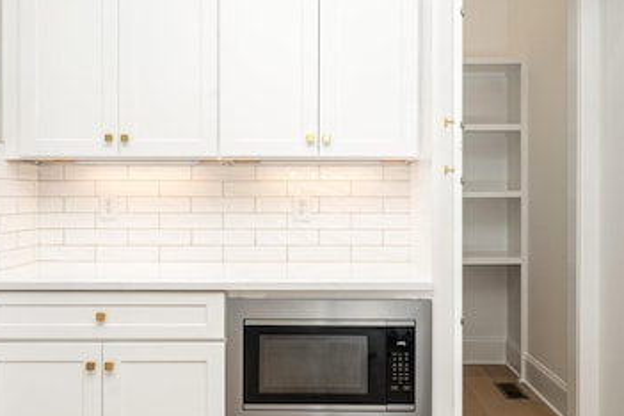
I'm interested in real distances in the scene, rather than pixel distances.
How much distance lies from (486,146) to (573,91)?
1.48 m

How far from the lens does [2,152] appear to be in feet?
9.33

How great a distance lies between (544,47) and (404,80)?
1.71 m

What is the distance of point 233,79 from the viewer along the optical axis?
2.82m

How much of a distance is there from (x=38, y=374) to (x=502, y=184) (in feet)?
11.0

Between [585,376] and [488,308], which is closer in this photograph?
[585,376]

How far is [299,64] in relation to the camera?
2803mm

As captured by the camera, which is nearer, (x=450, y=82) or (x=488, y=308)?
(x=450, y=82)

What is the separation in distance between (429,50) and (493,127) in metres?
2.04

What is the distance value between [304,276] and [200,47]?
1.08 metres

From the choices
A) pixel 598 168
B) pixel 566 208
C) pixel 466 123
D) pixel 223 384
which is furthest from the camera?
pixel 466 123

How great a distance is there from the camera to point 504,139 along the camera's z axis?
4675 mm

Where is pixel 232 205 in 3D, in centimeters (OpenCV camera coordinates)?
(-38, -1, 316)

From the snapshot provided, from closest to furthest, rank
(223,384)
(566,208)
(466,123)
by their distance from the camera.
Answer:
(223,384)
(566,208)
(466,123)

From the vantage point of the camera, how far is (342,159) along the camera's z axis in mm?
2819

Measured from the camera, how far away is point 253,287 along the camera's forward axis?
2.50 metres

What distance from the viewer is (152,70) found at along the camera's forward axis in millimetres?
2821

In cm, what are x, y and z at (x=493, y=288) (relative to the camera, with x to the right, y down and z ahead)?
(133, 59, 480)

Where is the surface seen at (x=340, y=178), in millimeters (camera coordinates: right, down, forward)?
(137, -140, 3128)

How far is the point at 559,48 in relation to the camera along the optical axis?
378 cm

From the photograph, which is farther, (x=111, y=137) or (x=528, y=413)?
(x=528, y=413)

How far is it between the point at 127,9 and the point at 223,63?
0.47 metres

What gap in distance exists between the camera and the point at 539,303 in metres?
4.18
